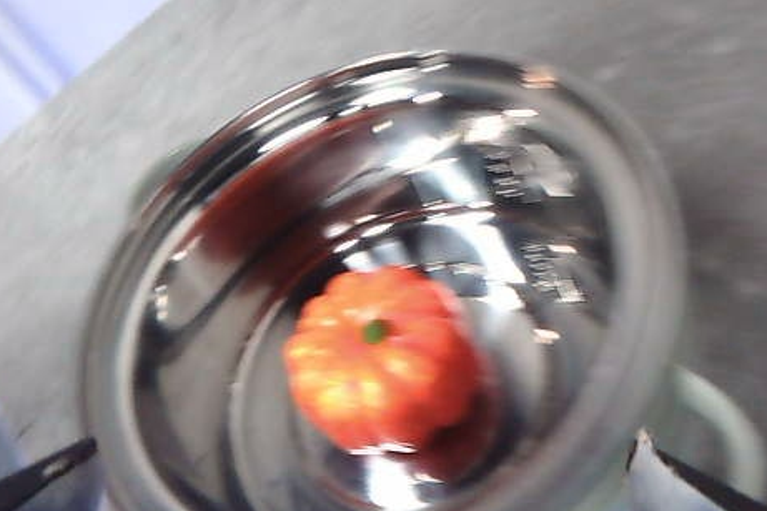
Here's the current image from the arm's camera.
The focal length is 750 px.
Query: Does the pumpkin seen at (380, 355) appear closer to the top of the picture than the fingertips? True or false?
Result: True.
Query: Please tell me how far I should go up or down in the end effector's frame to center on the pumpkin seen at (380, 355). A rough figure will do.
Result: It's 5 centimeters down.
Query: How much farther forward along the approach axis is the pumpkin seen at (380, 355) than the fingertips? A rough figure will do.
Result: About 16 centimeters, forward only.
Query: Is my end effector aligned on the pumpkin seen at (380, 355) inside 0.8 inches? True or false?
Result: false
